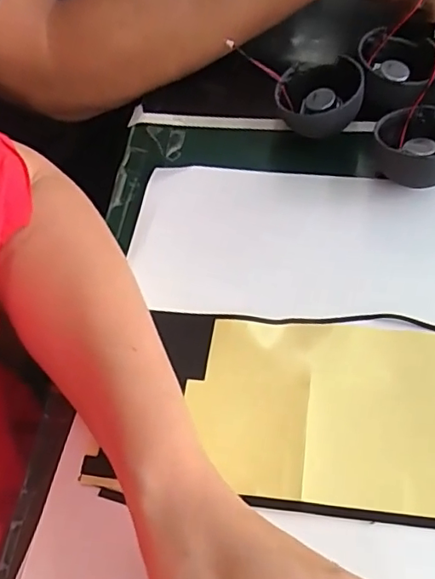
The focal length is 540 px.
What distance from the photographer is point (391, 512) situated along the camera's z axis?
0.25m

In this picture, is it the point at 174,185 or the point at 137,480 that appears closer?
the point at 137,480

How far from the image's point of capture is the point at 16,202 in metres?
0.29

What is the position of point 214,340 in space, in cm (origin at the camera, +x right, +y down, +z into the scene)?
(-0.1, 3.1, 31.9)

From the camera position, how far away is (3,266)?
0.987ft

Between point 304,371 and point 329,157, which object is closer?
point 304,371

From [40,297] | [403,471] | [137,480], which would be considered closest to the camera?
[137,480]

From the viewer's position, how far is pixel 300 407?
28.4 cm

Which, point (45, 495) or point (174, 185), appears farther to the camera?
point (174, 185)

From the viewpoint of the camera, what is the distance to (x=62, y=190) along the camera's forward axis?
0.32m

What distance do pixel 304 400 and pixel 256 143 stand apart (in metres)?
0.21

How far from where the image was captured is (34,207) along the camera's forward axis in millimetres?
305

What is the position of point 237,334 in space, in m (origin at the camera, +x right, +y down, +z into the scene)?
(0.012, 0.027, 0.317)

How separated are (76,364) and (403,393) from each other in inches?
6.79

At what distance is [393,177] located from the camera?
14.07 inches

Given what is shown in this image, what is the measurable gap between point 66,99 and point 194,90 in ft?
0.32

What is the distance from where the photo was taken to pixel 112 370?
0.809 feet

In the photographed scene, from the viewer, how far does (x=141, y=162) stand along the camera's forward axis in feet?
1.34

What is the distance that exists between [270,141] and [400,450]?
0.25m

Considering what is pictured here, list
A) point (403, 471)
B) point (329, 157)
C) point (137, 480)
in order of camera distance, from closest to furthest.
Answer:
point (137, 480) < point (403, 471) < point (329, 157)

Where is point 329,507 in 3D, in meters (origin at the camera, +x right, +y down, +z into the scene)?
(0.055, 0.107, 0.255)

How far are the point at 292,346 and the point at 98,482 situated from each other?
0.420ft

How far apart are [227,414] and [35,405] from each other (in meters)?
0.14
